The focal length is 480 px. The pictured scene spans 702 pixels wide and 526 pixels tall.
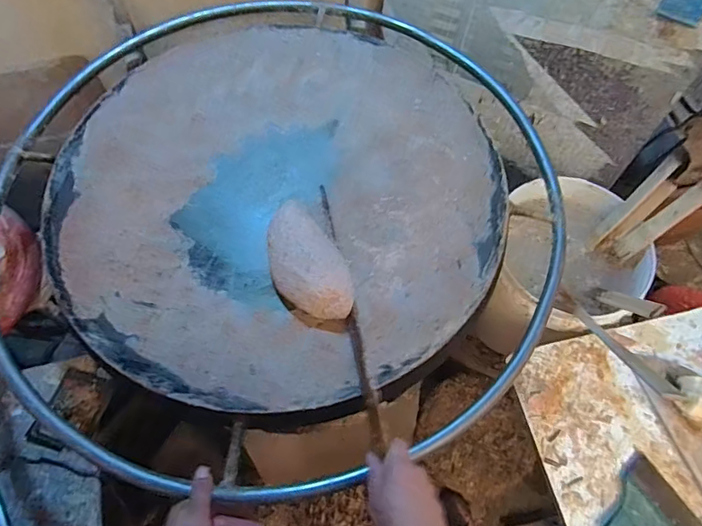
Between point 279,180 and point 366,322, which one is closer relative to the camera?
point 366,322

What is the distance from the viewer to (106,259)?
0.63 metres

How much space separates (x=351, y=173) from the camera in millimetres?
687

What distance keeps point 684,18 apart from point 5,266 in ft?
3.88

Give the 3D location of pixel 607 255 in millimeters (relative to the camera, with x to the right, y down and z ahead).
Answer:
(482, -15, 892)

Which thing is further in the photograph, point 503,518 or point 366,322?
point 503,518

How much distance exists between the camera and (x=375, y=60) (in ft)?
2.60

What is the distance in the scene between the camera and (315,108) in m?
0.74

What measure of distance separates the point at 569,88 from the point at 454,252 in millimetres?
540

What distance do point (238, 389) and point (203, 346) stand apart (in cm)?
6.9

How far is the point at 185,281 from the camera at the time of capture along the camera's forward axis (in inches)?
24.22

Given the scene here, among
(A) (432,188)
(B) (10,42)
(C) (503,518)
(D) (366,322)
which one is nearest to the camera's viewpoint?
(D) (366,322)

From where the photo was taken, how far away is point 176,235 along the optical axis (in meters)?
0.65

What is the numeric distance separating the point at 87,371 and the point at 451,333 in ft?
1.95

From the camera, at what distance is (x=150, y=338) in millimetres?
584

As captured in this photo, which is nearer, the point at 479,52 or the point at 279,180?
the point at 279,180

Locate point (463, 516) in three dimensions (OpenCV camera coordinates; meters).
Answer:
(0.285, 0.643, 1.200)

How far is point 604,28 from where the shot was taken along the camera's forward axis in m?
0.84

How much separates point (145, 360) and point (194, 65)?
0.48 meters

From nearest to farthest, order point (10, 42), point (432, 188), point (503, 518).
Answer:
point (432, 188) → point (10, 42) → point (503, 518)

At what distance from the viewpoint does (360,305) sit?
1.974ft

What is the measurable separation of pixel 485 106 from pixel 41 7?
90.5 centimetres

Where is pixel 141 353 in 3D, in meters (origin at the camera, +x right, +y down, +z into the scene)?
(-0.251, 0.109, 0.576)
